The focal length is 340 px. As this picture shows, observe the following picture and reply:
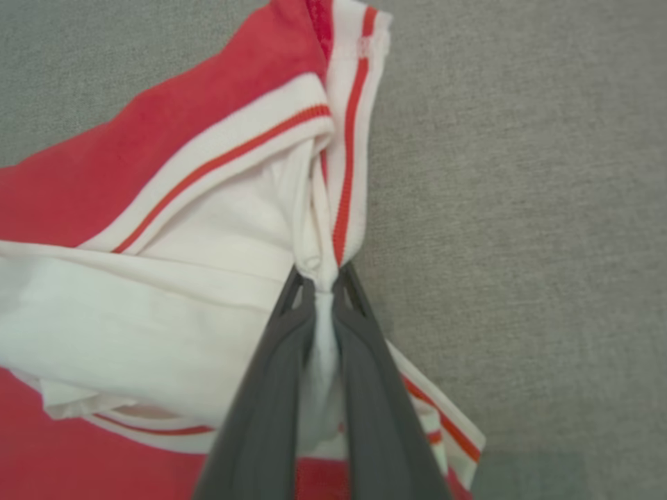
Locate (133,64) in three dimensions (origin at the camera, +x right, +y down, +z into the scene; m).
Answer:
(-0.099, -0.093, 0.163)

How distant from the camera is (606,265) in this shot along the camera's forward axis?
0.123 m

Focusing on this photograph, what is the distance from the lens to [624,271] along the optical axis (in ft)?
0.402

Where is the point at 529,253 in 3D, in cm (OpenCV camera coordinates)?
(7.2, 0.1, 12.6)

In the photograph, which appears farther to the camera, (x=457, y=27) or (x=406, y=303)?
(x=457, y=27)

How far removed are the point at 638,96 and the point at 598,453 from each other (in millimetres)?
138

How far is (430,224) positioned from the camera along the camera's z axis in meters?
0.131

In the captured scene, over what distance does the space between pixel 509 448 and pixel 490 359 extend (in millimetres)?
31

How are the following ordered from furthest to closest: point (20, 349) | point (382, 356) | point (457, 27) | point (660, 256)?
1. point (457, 27)
2. point (660, 256)
3. point (20, 349)
4. point (382, 356)

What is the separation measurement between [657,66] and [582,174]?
6.3 centimetres

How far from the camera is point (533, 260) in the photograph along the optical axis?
126 mm

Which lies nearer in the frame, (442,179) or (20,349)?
(20,349)

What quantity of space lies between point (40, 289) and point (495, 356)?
155 mm

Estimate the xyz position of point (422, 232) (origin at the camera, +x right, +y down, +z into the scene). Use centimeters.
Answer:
(3.4, -0.7, 13.1)

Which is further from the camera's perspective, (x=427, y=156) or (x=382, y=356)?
(x=427, y=156)

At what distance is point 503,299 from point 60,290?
0.151 metres

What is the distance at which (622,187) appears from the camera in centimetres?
12.8

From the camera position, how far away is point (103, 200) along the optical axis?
0.434ft

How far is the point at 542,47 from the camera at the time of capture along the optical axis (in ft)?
0.468

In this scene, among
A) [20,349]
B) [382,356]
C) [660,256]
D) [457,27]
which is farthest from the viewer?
[457,27]

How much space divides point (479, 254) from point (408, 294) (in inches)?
1.19

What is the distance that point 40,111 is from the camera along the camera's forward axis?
163 millimetres

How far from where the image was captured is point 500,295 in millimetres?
124
